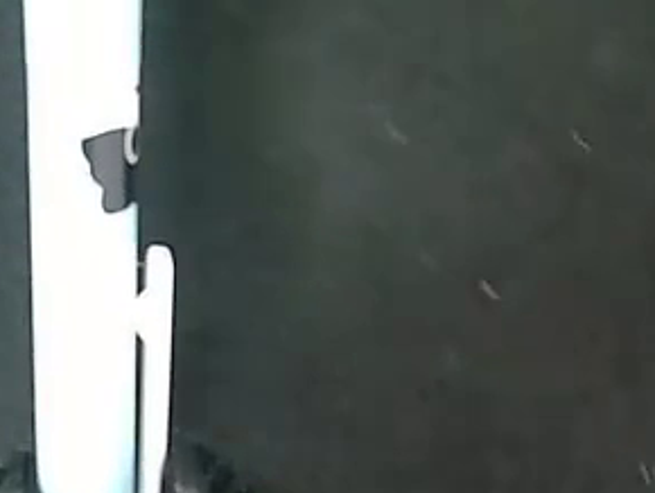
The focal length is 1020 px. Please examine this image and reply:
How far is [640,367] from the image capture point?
0.524 ft

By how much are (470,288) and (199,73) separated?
0.049 m

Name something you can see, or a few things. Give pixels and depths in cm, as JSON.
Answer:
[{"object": "pale blue plastic pen", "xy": [80, 150], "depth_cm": 10.7}]

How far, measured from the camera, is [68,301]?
11.2cm

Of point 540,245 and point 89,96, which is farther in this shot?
point 540,245

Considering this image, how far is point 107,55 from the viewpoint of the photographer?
10.5 cm

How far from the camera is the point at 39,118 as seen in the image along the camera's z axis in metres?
0.107

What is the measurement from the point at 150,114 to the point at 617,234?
6.7 centimetres

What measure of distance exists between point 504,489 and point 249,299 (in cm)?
5.3

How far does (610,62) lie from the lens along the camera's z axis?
0.142m

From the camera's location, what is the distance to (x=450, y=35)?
136 mm

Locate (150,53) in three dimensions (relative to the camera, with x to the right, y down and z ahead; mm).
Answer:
(-22, -24, 130)

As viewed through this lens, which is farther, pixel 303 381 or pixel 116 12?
pixel 303 381

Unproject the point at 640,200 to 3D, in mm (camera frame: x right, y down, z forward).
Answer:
(42, -6, 150)

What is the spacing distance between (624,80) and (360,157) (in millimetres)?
35

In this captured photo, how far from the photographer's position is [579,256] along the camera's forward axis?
0.494 ft

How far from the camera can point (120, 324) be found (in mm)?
116
